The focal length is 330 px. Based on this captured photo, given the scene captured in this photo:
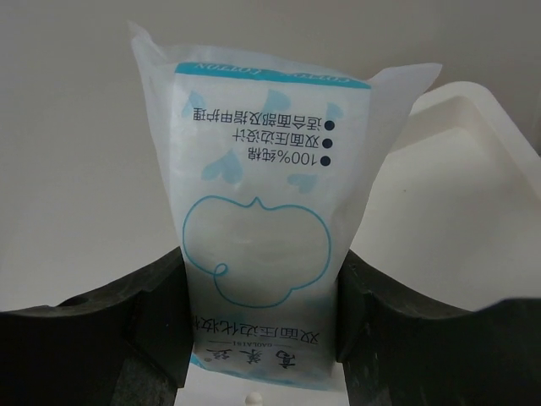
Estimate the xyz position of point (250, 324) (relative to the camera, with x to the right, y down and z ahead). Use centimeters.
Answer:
(-0.9, 4.2, 11.2)

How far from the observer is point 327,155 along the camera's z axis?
0.099m

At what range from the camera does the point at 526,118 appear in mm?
280

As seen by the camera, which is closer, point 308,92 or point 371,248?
point 308,92

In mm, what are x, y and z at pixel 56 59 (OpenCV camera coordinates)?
(-223, -141, 329)

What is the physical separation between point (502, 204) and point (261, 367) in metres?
0.216

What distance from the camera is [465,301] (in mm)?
218

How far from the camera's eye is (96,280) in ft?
1.333

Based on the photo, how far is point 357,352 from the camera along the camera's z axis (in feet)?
0.283

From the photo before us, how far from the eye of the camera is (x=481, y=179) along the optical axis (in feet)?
0.832

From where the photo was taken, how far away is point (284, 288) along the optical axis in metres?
0.108

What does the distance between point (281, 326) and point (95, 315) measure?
0.066m

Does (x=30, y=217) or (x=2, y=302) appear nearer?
(x=30, y=217)

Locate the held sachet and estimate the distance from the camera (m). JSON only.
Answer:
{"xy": [266, 194], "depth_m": 0.101}

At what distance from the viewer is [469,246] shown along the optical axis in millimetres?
234

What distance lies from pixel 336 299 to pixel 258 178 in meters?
0.050

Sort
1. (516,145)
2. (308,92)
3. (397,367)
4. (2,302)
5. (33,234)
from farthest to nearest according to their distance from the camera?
(2,302) > (33,234) > (516,145) > (308,92) > (397,367)
